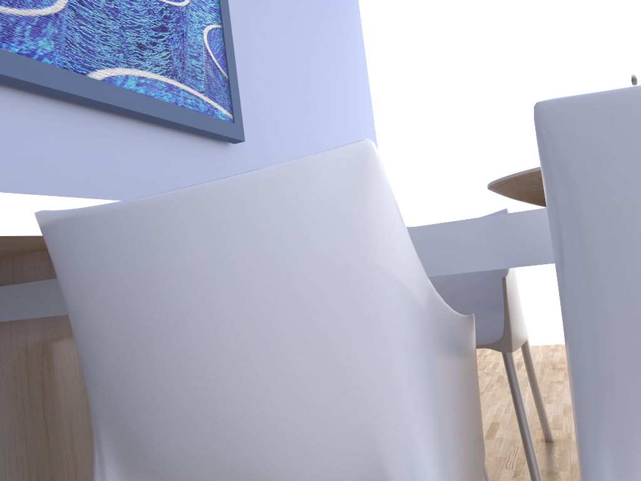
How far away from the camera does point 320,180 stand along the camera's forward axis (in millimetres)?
497

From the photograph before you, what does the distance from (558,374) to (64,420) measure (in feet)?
7.79

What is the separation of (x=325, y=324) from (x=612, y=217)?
10.0 inches

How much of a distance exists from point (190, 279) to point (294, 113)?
234 centimetres

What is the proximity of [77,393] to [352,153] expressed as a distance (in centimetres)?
84

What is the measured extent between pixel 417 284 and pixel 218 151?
167cm

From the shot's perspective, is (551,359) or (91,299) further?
(551,359)

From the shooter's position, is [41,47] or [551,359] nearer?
[41,47]

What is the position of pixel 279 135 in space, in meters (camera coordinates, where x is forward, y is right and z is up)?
(2.59, -0.19, 0.49)

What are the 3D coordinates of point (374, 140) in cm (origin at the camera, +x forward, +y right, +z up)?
(390, 38, 70)

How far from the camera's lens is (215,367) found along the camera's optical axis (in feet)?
1.76

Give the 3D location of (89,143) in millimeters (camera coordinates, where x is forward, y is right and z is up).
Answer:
(1541, -640, 270)

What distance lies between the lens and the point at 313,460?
0.54 meters

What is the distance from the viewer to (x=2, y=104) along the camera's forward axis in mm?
1312

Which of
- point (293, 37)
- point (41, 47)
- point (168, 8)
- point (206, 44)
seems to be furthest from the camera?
point (293, 37)

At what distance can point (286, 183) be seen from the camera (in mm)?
496

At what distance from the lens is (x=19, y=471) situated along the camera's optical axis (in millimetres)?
1137

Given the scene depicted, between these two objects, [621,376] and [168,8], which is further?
[168,8]

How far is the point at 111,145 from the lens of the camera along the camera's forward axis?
1.61 meters

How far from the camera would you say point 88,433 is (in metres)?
1.05

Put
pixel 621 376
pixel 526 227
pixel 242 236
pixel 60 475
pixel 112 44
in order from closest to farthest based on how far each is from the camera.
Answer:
pixel 621 376, pixel 242 236, pixel 526 227, pixel 60 475, pixel 112 44

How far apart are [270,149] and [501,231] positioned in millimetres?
1908

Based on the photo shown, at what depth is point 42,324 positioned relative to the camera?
3.62 feet
